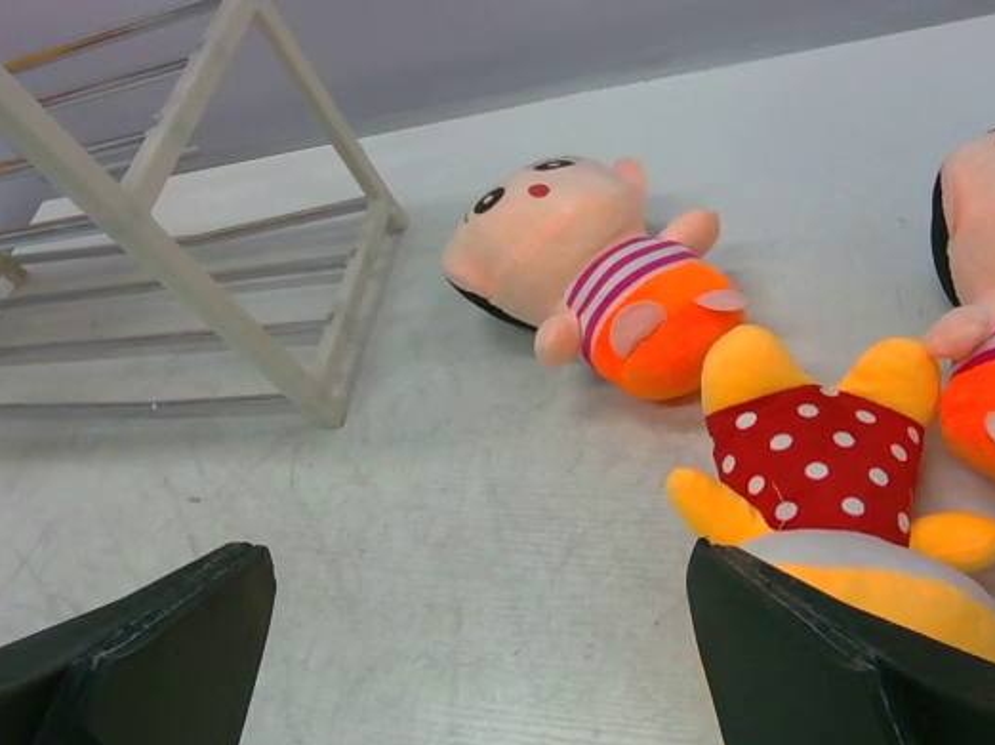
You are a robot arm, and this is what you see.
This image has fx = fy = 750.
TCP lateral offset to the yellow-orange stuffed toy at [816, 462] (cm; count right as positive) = 13.7
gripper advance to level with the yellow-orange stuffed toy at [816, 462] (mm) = 108
